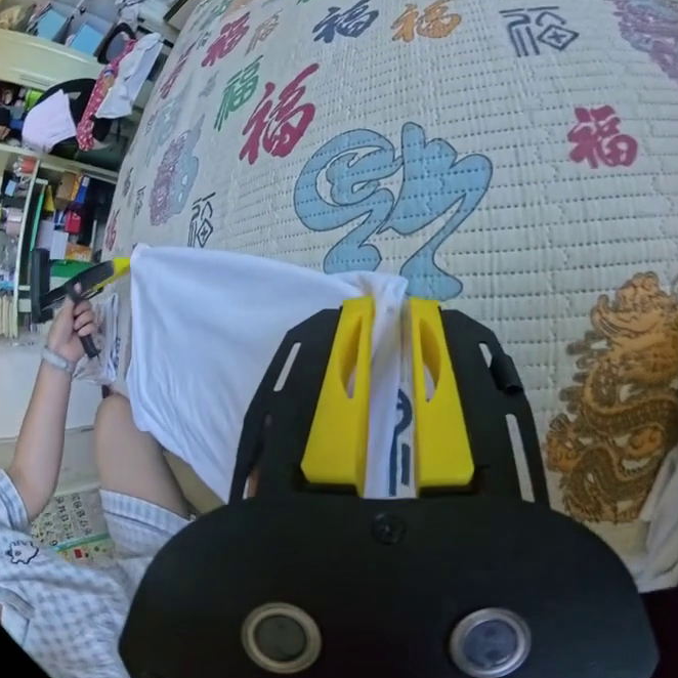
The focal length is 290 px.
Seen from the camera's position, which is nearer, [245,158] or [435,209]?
[435,209]

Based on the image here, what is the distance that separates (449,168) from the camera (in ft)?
0.438

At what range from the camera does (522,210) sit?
114 mm

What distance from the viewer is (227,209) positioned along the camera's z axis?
0.249 meters

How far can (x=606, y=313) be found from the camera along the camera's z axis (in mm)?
96

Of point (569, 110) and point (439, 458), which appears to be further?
point (569, 110)

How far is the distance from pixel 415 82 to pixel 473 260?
13.1 cm

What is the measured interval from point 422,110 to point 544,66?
0.085m

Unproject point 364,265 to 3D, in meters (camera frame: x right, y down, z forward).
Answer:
(0.014, -0.044, 0.169)

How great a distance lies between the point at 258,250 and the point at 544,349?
0.211m

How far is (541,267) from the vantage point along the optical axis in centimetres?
11.3

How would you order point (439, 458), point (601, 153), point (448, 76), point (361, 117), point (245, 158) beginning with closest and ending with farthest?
point (439, 458)
point (601, 153)
point (448, 76)
point (361, 117)
point (245, 158)

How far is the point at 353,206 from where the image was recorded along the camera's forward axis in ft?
0.558

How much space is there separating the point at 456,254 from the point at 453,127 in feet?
0.259

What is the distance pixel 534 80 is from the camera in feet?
0.313

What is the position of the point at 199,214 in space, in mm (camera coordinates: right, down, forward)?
(-158, -129, 281)

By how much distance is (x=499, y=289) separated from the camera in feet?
0.415

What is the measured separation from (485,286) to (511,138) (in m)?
0.085

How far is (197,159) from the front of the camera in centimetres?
29.3

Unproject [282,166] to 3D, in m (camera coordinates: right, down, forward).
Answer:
(-0.051, -0.135, 0.205)

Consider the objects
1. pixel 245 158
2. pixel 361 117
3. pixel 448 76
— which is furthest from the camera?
pixel 245 158

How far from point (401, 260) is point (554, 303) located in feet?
0.281
